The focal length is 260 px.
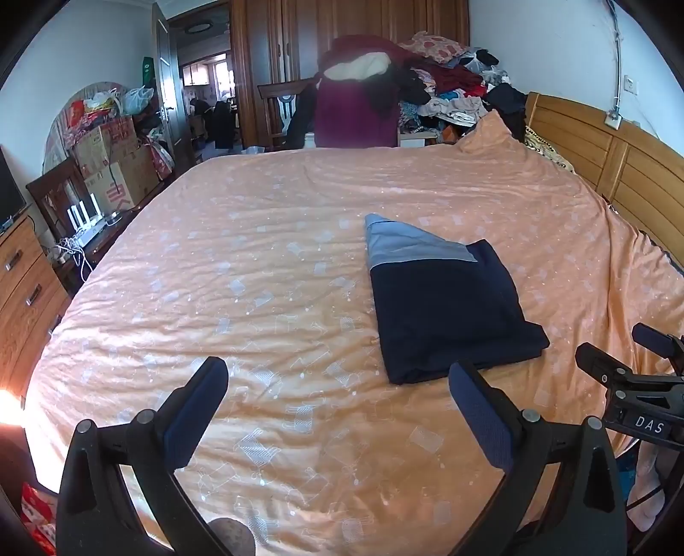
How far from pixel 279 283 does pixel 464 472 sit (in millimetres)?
416

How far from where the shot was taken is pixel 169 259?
0.54m

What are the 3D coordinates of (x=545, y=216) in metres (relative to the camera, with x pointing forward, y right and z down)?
(0.623, 0.646, -0.215)

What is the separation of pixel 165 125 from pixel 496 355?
8.235 ft

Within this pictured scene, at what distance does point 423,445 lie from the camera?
0.836ft

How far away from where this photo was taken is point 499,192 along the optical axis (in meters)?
0.75

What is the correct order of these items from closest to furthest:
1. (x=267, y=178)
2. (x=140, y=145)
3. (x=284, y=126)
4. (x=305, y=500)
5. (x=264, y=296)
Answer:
(x=305, y=500) < (x=264, y=296) < (x=267, y=178) < (x=140, y=145) < (x=284, y=126)

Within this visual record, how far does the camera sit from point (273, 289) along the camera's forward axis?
459 mm

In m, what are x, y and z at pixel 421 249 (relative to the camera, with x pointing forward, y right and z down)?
(0.474, 0.153, -0.066)

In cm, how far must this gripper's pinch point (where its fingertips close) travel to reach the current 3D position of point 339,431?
19.9

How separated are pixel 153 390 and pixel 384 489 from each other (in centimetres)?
34.4

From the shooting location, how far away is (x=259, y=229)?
613 mm

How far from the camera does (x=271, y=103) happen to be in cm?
162.5

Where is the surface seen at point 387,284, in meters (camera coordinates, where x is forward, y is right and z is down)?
(0.425, 0.077, -0.001)

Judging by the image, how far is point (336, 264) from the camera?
0.51 meters

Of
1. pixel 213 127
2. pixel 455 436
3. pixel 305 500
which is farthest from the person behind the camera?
pixel 213 127

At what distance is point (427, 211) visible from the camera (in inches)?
25.99

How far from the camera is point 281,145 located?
180.5 cm

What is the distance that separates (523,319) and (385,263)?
0.27 metres

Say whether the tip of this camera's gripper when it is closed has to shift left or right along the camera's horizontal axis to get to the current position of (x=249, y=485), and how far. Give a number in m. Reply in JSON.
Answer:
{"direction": "left", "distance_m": 0.102}

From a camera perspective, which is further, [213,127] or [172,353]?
[213,127]

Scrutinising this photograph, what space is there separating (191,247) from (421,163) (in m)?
0.93

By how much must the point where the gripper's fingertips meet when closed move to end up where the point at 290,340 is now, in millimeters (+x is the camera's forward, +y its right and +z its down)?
(247, -73, 46)

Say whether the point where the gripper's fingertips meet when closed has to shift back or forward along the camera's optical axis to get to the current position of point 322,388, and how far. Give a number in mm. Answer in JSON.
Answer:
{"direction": "forward", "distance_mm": 191}

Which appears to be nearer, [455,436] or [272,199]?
[455,436]

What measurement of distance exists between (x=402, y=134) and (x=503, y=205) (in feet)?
3.33
